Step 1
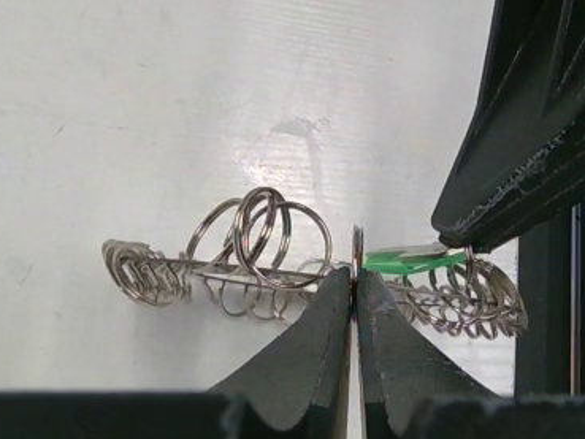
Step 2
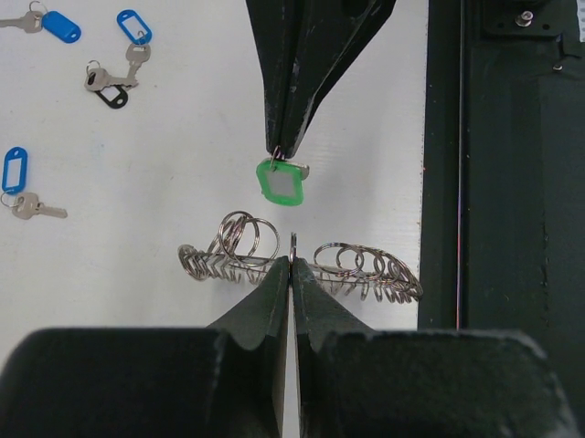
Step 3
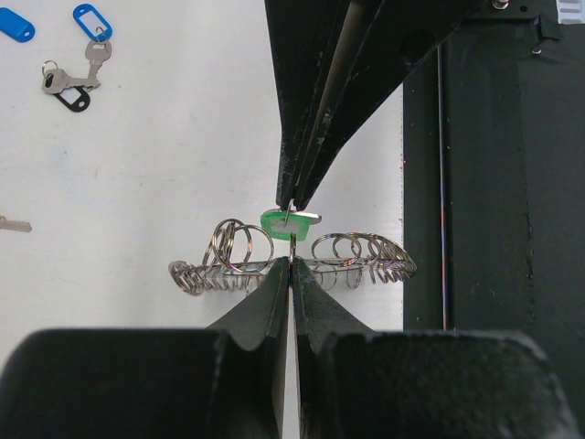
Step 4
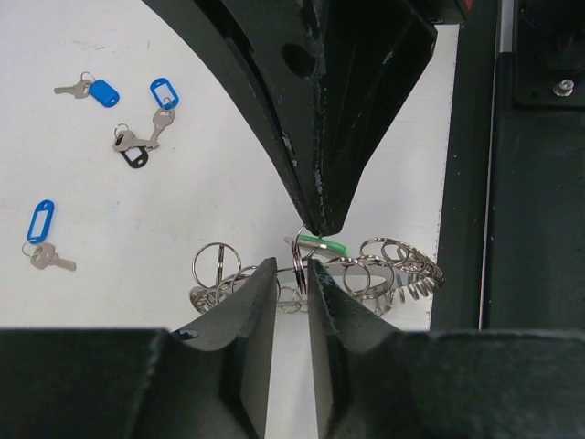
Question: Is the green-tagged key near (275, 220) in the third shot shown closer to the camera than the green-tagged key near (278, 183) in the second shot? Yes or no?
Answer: yes

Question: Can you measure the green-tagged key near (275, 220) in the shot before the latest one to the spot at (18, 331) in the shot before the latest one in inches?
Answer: 10.8

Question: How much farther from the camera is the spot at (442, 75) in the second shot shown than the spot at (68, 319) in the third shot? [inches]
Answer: 1.8

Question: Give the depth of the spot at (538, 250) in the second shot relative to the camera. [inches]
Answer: 11.4

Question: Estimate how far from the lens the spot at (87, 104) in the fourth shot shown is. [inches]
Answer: 16.1

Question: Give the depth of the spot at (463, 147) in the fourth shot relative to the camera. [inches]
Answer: 12.3

